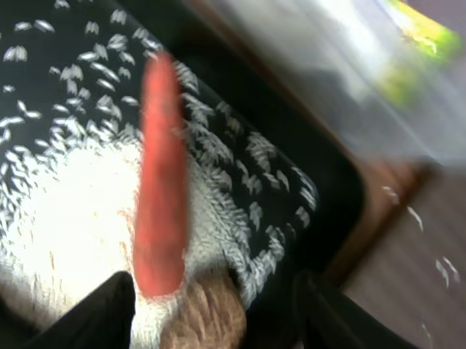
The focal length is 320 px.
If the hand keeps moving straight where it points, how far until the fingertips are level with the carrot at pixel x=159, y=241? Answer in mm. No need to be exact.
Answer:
59 mm
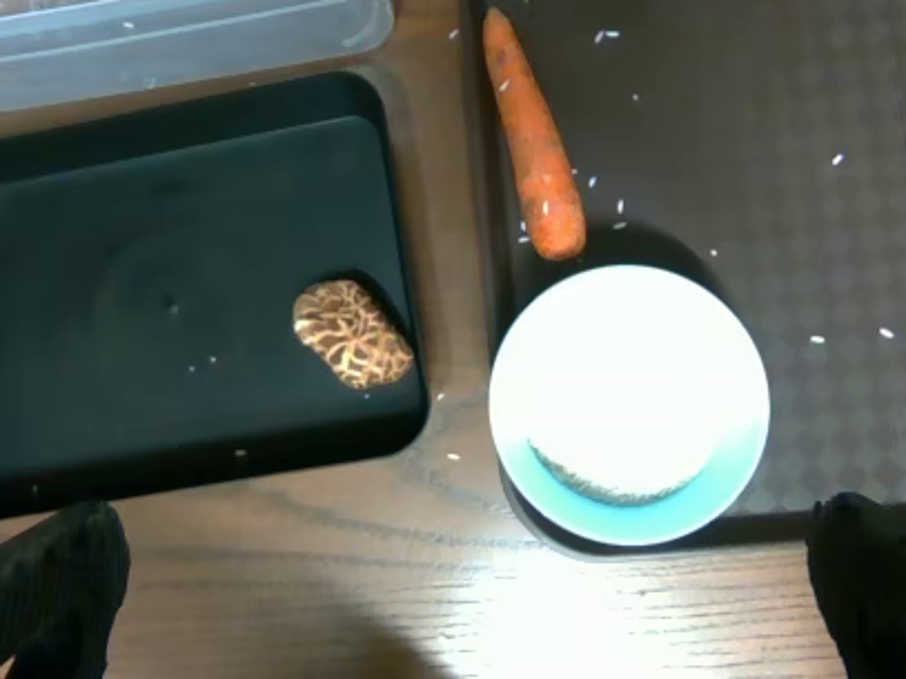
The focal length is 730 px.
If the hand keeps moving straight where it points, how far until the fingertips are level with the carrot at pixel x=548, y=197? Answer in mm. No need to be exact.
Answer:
256 mm
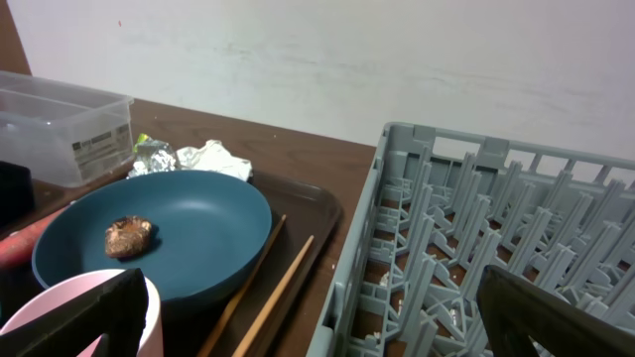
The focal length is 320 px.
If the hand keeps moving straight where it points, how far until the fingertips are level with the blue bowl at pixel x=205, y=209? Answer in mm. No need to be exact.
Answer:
262 mm
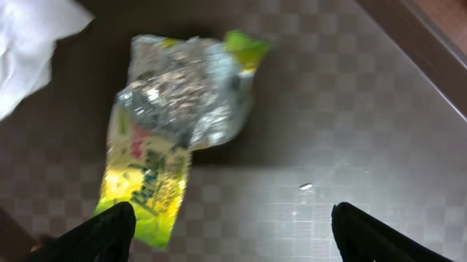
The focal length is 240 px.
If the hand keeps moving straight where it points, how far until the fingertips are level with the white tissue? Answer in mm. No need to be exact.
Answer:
88 mm
